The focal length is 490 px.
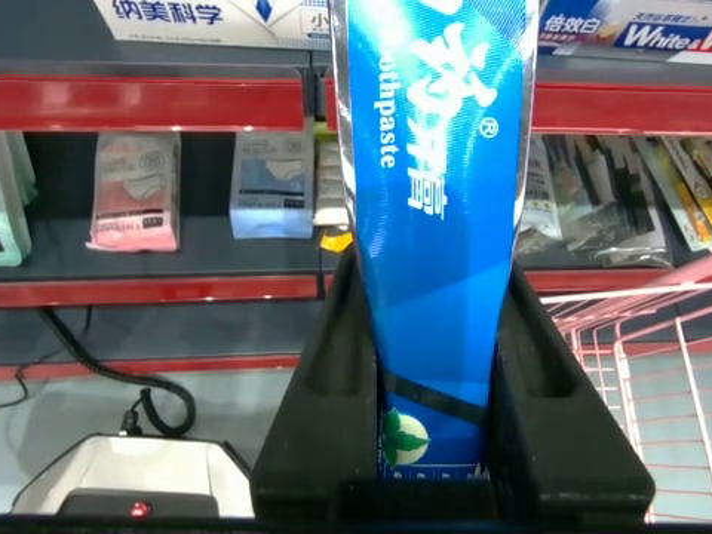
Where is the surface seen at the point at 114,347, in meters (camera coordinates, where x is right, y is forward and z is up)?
(-0.514, 1.064, -0.175)

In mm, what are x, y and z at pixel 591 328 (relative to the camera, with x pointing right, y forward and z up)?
(316, 626, -83)

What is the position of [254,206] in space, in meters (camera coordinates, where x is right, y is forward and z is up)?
(-0.144, 0.708, 0.086)

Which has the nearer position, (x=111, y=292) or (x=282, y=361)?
(x=111, y=292)

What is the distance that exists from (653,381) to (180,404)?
1.15 metres

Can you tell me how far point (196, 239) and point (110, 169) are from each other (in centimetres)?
16.1

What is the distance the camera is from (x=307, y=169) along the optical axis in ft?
2.42

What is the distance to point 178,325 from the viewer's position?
1077mm

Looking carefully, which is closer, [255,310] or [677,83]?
[677,83]

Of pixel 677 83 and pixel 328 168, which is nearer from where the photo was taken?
pixel 677 83

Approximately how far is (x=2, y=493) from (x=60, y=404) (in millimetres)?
209

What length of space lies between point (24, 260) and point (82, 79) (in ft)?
1.60

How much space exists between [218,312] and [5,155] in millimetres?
511

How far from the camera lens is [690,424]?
114.1cm

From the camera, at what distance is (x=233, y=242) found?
736mm

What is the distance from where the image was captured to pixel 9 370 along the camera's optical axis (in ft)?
3.47

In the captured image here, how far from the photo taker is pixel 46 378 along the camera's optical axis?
113.1 cm

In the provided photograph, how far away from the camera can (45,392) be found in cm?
112.8

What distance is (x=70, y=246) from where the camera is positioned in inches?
28.41

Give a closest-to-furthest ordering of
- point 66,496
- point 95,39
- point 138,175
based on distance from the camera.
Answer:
point 95,39 → point 138,175 → point 66,496

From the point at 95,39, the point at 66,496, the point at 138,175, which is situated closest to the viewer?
the point at 95,39

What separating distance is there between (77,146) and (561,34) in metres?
0.72

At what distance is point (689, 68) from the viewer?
0.36 m
